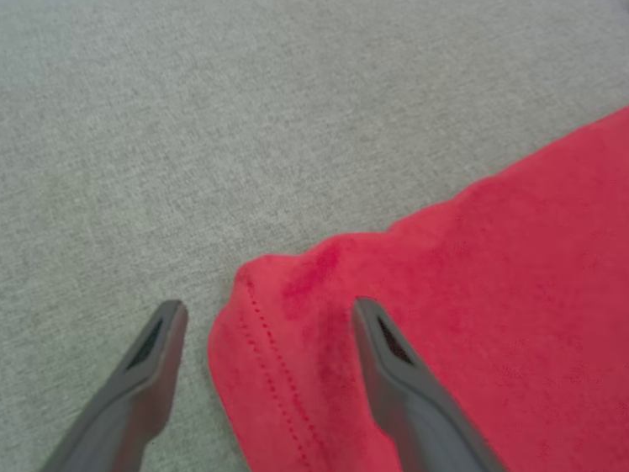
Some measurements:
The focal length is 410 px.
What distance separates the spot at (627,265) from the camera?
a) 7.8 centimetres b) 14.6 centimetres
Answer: b)
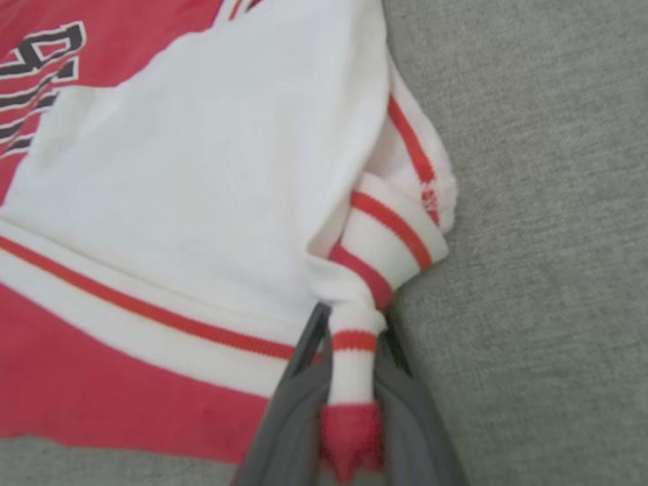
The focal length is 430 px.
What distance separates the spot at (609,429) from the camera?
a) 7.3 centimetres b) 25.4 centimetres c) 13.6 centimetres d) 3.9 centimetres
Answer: a)
